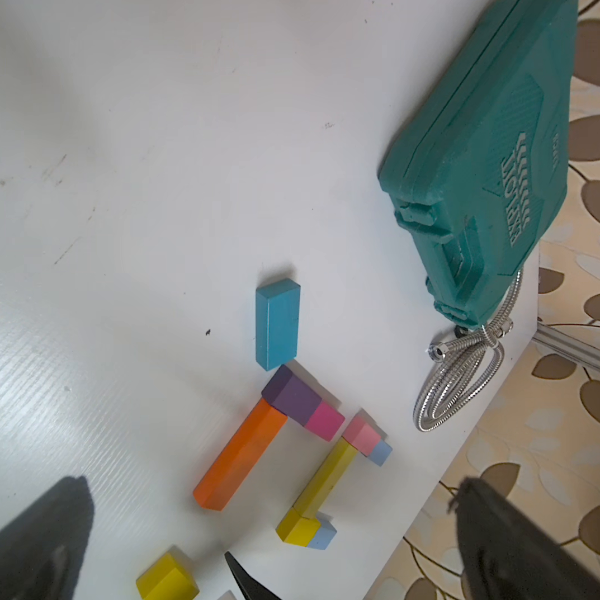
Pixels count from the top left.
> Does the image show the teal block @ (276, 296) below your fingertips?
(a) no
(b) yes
(a)
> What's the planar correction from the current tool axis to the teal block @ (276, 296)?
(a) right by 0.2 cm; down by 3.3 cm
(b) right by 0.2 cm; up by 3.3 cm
(a)
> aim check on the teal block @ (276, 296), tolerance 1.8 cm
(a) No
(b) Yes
(a)
